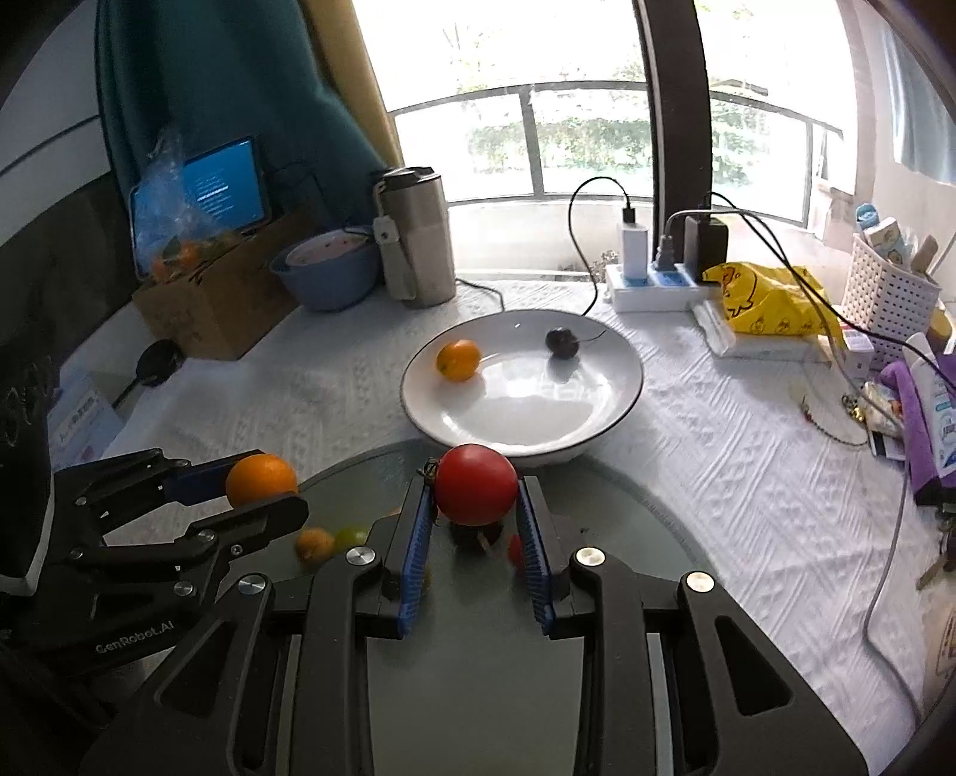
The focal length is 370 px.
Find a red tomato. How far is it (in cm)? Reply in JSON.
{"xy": [475, 484], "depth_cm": 11.0}
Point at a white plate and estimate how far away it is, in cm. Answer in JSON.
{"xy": [622, 382], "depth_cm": 25.2}
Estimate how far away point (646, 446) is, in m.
0.23
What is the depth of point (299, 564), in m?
0.20
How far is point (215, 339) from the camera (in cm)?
39.9
